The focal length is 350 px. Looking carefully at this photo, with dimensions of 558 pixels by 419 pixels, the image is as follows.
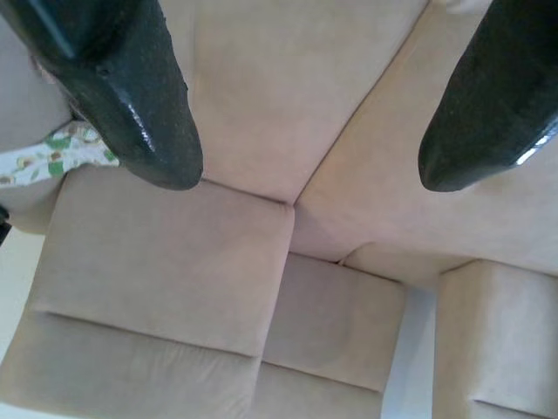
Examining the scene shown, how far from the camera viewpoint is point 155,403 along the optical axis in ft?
2.57

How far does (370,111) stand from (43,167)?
70.5 cm

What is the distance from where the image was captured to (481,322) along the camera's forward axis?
0.88 m

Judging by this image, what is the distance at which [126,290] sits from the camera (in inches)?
33.48

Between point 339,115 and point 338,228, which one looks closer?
point 339,115

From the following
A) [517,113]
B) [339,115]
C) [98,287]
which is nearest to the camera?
[517,113]

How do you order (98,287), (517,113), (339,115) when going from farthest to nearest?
(98,287), (339,115), (517,113)

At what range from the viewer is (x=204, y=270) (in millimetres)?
868

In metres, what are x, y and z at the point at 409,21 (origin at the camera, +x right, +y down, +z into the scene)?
(0.159, -0.225, 0.432)

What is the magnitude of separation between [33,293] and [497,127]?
101.1 cm

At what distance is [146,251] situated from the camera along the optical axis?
86.6 centimetres

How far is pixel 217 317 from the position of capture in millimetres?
857

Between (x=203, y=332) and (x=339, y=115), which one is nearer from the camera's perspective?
(x=339, y=115)

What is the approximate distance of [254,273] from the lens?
877mm

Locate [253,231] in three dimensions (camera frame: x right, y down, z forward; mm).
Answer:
(-65, 66, 893)

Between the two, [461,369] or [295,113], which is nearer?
[295,113]

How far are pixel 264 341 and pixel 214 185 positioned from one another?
0.41m

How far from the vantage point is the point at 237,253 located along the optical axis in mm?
879

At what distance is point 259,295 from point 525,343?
26.20 inches

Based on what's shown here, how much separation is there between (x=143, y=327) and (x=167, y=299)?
86 mm

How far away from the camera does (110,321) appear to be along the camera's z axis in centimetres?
84.0

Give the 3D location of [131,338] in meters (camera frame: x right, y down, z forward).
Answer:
(-0.355, 0.318, 0.846)

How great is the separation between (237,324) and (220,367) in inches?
4.18
